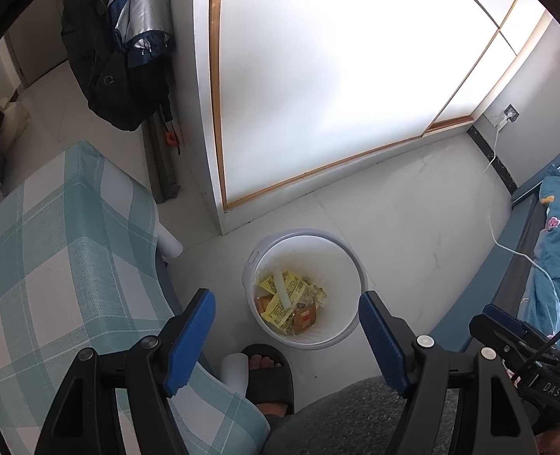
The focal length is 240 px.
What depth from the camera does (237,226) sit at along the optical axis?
605mm

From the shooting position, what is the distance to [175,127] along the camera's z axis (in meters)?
0.53

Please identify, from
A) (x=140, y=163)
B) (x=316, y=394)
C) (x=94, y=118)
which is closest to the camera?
(x=316, y=394)

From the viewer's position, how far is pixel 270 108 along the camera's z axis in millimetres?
309

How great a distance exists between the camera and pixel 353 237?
0.64 m

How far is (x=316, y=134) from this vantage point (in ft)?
1.40

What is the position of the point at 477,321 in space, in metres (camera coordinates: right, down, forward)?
(0.133, 0.062, 0.111)

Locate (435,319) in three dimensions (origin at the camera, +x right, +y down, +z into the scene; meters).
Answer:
(0.462, 0.272, 0.565)

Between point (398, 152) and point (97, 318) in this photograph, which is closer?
point (97, 318)

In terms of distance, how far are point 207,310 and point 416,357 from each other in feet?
0.29

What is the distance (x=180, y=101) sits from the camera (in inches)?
13.65

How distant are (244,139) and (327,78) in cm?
15.7

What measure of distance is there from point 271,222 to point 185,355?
1.834 ft

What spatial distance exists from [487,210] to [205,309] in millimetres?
1226

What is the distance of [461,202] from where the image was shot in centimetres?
78.2

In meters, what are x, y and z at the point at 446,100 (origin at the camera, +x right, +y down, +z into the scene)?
(0.533, -0.416, 0.551)

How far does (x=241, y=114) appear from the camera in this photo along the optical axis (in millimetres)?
292

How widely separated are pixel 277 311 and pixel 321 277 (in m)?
0.12

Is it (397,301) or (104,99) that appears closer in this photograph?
(104,99)

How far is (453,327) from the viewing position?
45.6 cm

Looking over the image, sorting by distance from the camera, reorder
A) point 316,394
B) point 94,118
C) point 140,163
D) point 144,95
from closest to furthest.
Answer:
1. point 144,95
2. point 316,394
3. point 140,163
4. point 94,118

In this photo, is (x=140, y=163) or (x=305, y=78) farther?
(x=140, y=163)

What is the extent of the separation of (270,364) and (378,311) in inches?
17.40
